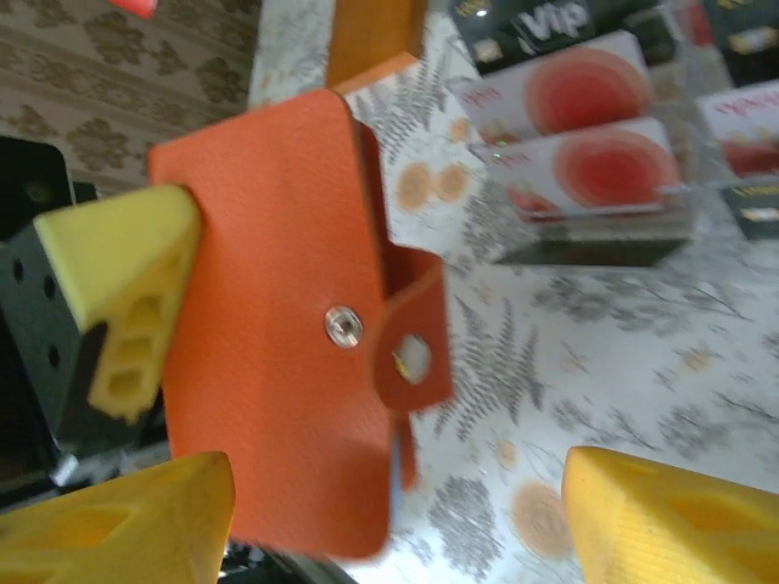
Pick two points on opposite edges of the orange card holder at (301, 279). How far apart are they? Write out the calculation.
Real size ≈ 10.3 cm
Edge pixels: (289, 101), (317, 555)
Size in the image = √((317 − 289)² + (555 − 101)²) = 455 px
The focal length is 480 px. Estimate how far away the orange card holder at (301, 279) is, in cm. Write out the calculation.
Distance = focal length × real size ÷ size in the image = 480 × 10.3 ÷ 455 = 10.9 cm
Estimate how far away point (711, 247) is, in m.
0.223
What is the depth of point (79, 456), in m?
0.126
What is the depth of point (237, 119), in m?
0.110
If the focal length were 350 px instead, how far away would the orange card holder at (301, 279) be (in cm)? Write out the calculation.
Distance = focal length × real size ÷ size in the image = 350 × 10.3 ÷ 455 = 7.9 cm
